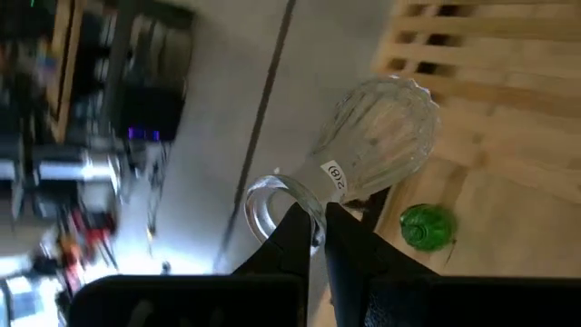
closest between the spot at (196, 191) and the spot at (534, 262): the spot at (534, 262)
the spot at (182, 226)-the spot at (47, 257) closer to camera: the spot at (182, 226)
nearer item, the spot at (150, 136) vs the spot at (26, 275): the spot at (150, 136)
